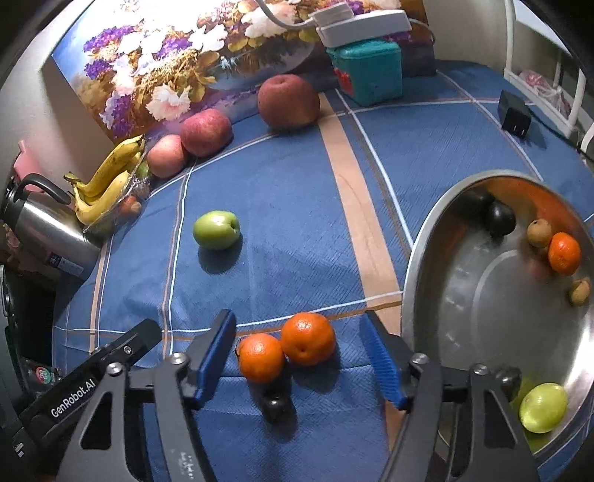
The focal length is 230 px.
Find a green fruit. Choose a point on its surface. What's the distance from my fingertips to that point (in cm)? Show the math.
Where the fingertips would meet: pixel (297, 317), depth ≈ 12.9 cm
Green fruit: pixel (215, 230), depth ≈ 18.8 cm
Forward = object depth − fingertip depth = 18.8 − 12.9 = 5.9 cm
Right of the fingertips ≈ -7.1 cm
Down from the fingertips ≈ -5.8 cm
Straight-line distance = √(forward² + right² + down²) = √(5.9² + (-7.1)² + (-5.8)²) = 10.9 cm
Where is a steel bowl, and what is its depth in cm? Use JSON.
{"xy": [483, 298], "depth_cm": 12.3}
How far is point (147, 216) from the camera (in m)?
0.291
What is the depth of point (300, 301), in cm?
16.9
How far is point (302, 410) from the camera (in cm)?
13.5
